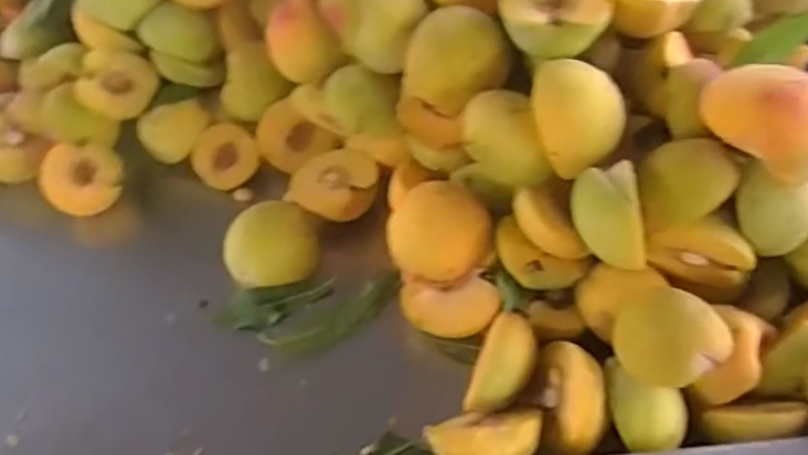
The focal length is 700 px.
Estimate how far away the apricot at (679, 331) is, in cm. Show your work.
Opposite edges: (611, 338), (733, 338)
True span ≈ 6.7 cm
Span in the image = 733 - 611 = 122 px
Depth = focal length × true span / span in the image = 700 × 6.7 / 122 = 38.4 cm
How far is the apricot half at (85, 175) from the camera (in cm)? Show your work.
Opposite edges: (37, 178), (122, 178)
True span ≈ 6.7 cm
Span in the image = 122 - 37 = 85 px
Depth = focal length × true span / span in the image = 700 × 6.7 / 85 = 55.2 cm
